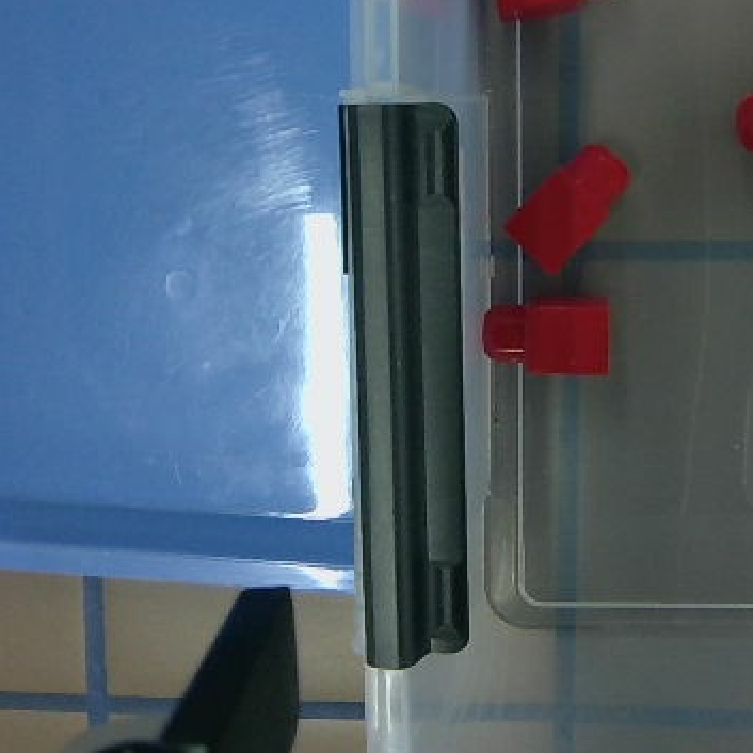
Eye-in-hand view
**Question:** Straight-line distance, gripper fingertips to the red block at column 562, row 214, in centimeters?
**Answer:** 27.7 centimeters

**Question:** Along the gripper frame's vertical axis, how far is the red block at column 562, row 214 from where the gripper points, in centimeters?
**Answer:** up by 4.2 centimeters

